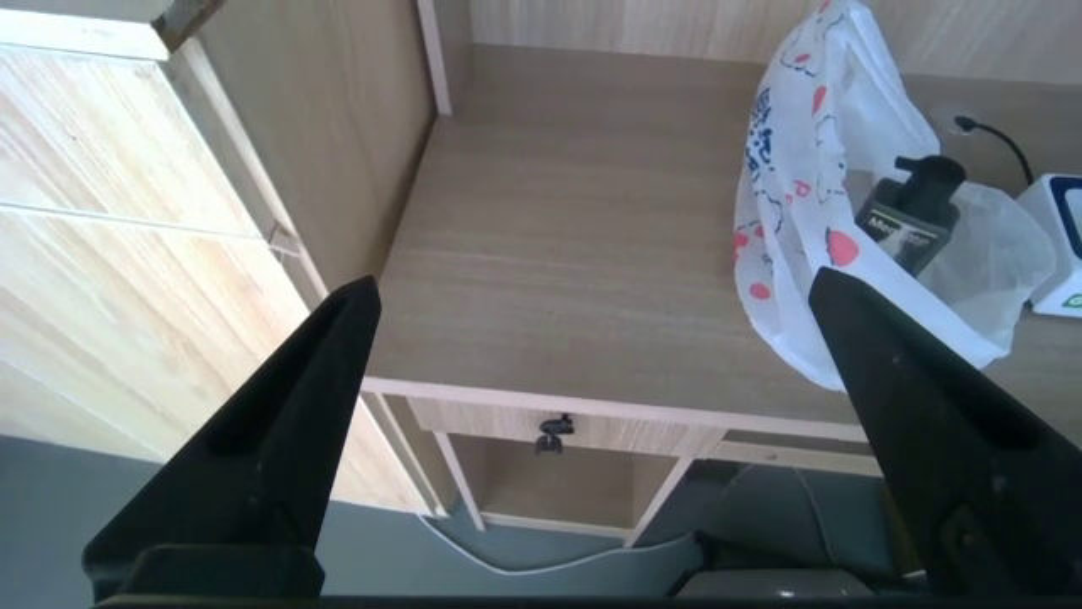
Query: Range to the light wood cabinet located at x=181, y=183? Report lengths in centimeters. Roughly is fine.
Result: The camera sees the light wood cabinet located at x=181, y=183 at a depth of 34 centimeters.
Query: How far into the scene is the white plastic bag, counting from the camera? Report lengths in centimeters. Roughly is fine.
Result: The white plastic bag is at a depth of 42 centimeters.
